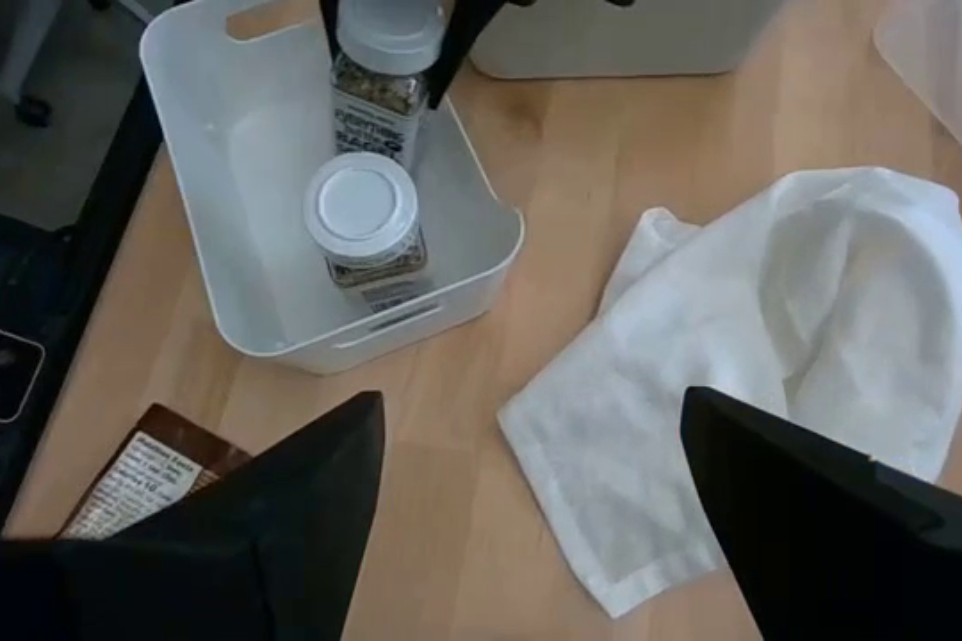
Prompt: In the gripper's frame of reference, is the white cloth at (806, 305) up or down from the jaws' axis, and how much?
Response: Down 0.040m

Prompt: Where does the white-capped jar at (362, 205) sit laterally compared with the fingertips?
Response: Left 0.053m

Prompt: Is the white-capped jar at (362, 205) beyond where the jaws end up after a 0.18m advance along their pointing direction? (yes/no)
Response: No

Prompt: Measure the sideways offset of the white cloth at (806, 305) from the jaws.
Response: Right 0.158m

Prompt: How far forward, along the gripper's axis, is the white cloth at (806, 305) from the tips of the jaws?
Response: 0.181m

